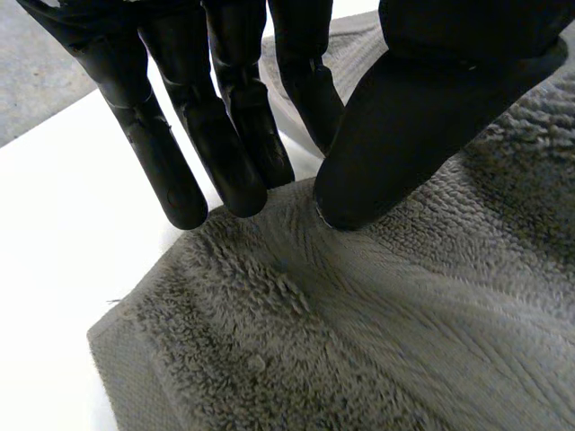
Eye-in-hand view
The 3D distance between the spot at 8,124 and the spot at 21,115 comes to 2cm.
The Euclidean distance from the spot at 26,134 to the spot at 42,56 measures 10cm.
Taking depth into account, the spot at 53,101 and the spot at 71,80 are 4cm apart.
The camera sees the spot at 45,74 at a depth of 46cm.
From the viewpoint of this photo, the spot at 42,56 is 45cm away.
